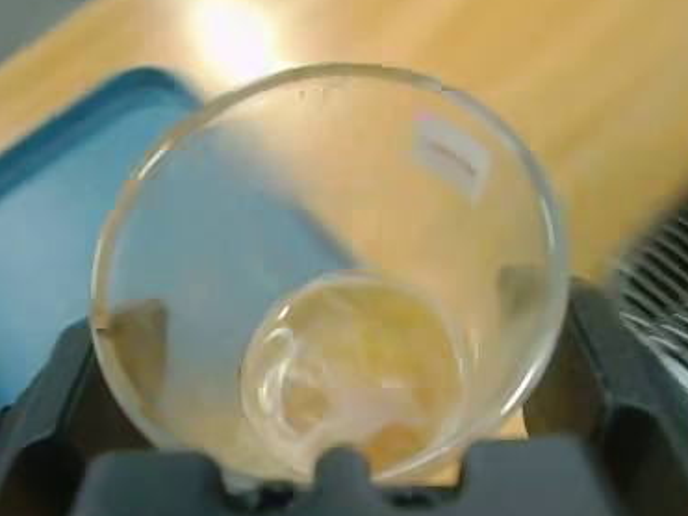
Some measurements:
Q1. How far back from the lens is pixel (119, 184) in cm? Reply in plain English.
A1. The estimated depth of pixel (119, 184) from the camera is 28.8 centimetres.

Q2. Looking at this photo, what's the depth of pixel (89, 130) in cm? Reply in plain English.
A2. In this image, the depth of pixel (89, 130) is roughly 30.6 centimetres.

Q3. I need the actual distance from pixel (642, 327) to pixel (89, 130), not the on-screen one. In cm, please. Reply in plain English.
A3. Measured in 3D, the distance from pixel (642, 327) to pixel (89, 130) is 28.2 centimetres.

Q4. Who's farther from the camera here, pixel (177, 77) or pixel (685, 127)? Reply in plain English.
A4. Of the pair pixel (177, 77) and pixel (685, 127), the one farther out is pixel (177, 77).

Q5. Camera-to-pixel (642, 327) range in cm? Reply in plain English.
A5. Pixel (642, 327) is at a depth of 19.6 centimetres.

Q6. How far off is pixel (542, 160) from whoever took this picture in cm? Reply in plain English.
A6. Pixel (542, 160) lies at roughly 26.4 centimetres from the camera.

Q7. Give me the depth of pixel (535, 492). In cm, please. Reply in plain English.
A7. Pixel (535, 492) sits 5.1 centimetres from the camera.

